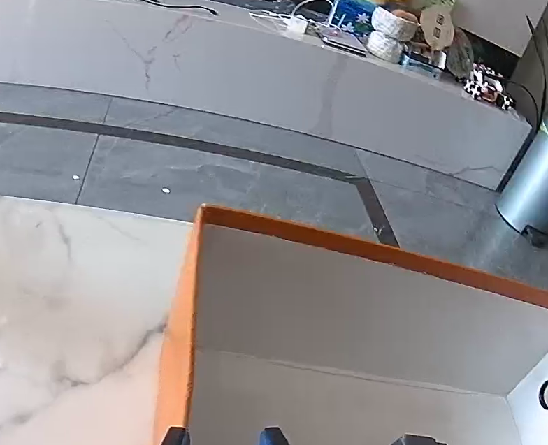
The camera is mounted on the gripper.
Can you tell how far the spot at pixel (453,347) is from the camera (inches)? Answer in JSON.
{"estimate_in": 13.8}
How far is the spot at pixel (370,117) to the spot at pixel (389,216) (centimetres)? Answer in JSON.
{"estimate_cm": 40.6}
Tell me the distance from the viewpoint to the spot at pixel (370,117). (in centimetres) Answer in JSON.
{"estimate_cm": 167.4}
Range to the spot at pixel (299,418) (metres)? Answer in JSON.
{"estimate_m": 0.318}
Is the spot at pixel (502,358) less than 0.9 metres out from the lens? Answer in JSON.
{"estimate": true}
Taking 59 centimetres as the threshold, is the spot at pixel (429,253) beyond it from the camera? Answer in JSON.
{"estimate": true}
